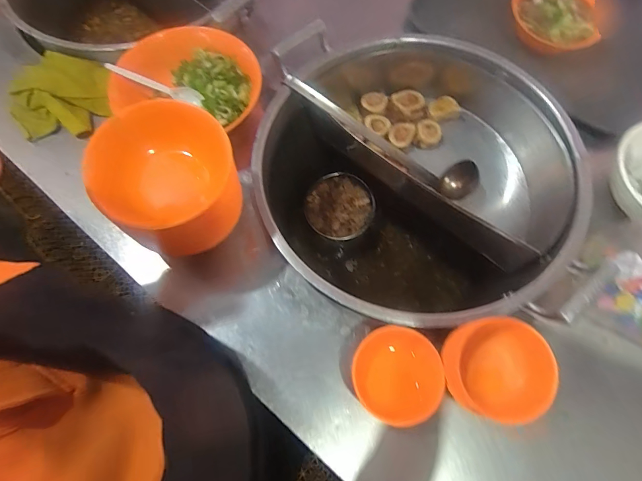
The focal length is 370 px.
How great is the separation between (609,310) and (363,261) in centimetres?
43.2

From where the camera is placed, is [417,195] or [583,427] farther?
[417,195]

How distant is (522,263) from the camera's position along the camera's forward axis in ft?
1.891

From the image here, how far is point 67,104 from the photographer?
613 mm

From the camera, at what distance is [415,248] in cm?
83.7

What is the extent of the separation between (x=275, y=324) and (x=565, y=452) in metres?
0.407

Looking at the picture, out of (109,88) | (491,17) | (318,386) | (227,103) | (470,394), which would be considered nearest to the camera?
(470,394)

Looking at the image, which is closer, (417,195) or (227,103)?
(227,103)

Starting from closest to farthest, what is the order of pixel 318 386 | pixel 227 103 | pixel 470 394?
pixel 470 394 → pixel 318 386 → pixel 227 103

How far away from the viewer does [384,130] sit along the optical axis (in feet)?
2.228

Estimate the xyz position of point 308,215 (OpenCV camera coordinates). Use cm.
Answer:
(-2.7, -5.3, 79.2)

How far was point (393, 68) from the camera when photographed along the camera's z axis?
665 mm

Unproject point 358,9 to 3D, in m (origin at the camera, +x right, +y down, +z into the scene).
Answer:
(0.081, -0.503, 0.809)

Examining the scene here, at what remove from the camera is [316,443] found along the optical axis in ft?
1.481

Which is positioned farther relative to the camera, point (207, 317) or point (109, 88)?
point (109, 88)

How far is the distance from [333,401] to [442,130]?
0.502 metres

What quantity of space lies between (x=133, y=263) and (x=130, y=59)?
1.142ft

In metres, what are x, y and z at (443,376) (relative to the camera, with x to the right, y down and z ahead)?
(0.142, 0.158, 0.429)

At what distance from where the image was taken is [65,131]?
0.606 meters

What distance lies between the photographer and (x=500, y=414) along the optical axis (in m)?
0.400

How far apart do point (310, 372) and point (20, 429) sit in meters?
0.329

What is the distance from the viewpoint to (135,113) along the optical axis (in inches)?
17.06

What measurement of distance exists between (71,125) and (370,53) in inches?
19.93
